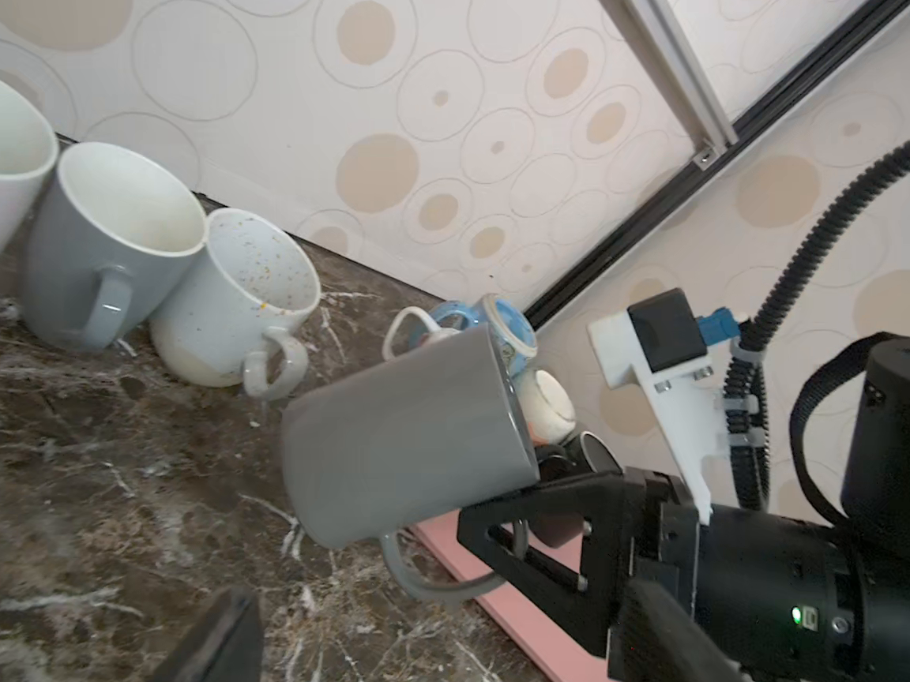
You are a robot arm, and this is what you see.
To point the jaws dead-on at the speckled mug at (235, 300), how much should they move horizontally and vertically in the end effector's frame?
4.9 in left, 2.1 in down.
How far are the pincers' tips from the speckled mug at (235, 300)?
About 10.8 in.
